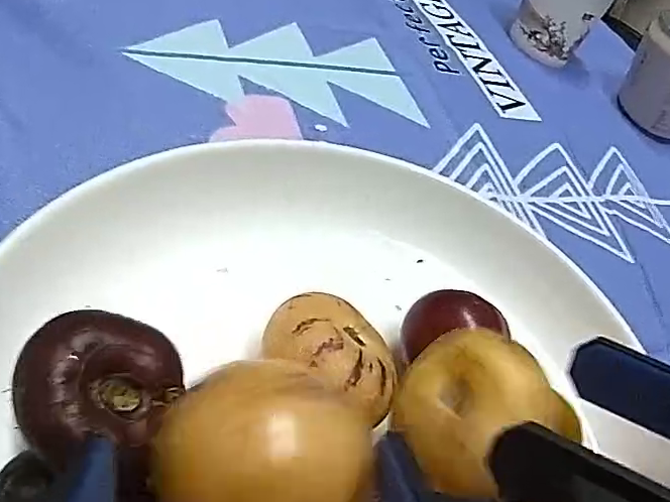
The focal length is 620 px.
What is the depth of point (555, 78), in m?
0.411
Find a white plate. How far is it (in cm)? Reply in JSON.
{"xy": [244, 177], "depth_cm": 22.7}
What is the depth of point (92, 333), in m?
0.143
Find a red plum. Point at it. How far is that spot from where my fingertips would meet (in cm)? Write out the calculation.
Where the fingertips would meet: pixel (244, 450), depth ~ 13.1 cm
Red plum: pixel (456, 314), depth ~ 18.9 cm
Forward = object depth - fingertip depth = 18.9 - 13.1 = 5.8 cm
Right of the fingertips ~ 6.7 cm
Down from the fingertips ~ -2.7 cm
Straight-line distance = sqrt(forward**2 + right**2 + down**2) = sqrt(5.8**2 + 6.7**2 + (-2.7)**2) = 9.3 cm
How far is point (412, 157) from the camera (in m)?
0.306
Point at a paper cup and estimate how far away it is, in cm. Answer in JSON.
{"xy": [562, 6], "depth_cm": 38.2}
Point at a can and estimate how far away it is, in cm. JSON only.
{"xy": [668, 77], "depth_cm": 35.9}
